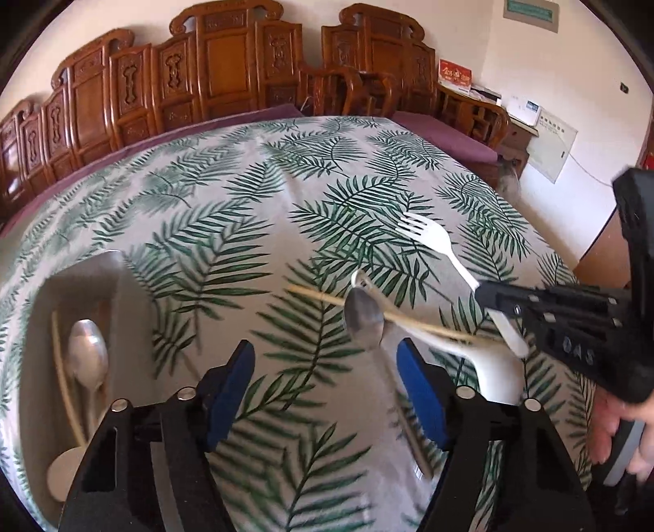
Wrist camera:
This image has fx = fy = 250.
The grey tray at (119, 295) sits 12 cm from the camera.
The z-distance from the camera to the wooden chopstick at (319, 296) is 19 cm.
The spot at (376, 81) appears at a camera distance of 61 cm.
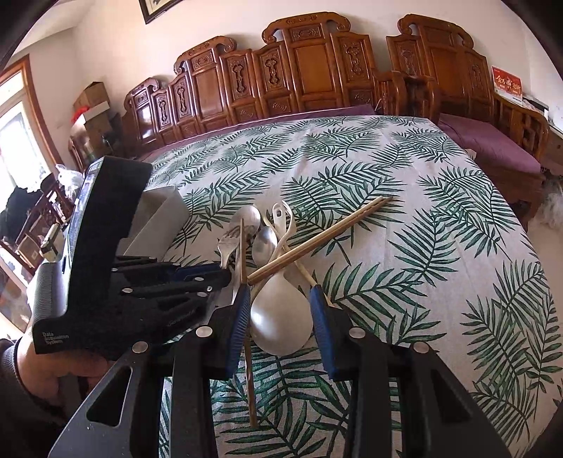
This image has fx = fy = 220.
The white spoon at (282, 322) sits 15 cm from the camera.
The z-distance from the camera to the spot at (342, 248) is 22 cm.
The spot at (147, 116) appears at a camera distance of 136 cm.
